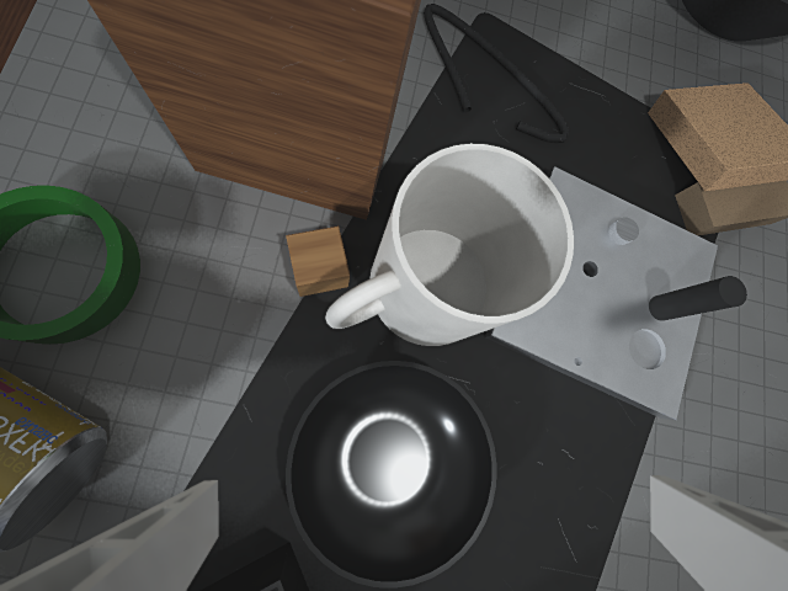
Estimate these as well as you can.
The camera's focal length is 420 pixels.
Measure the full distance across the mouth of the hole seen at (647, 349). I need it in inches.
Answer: About 1.1 in
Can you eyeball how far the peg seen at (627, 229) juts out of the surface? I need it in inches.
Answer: About 0.3 in
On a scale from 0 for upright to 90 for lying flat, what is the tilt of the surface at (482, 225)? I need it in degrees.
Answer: About 0 degrees
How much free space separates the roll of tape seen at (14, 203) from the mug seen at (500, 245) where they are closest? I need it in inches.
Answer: About 5.1 in
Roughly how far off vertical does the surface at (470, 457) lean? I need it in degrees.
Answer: About 40 degrees
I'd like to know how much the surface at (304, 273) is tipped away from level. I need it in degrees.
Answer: About 0 degrees
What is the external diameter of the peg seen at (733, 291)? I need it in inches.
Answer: About 0.7 in
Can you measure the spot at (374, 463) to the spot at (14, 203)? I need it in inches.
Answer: About 10.5 in
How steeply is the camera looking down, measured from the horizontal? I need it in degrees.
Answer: About 75 degrees
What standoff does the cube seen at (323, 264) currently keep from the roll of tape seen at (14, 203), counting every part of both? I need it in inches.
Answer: About 3.8 in
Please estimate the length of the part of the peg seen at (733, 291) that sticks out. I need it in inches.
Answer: About 2.3 in
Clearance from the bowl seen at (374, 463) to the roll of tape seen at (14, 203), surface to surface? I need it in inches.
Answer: About 5.2 in
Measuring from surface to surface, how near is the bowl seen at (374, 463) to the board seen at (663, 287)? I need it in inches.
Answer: About 1.9 in
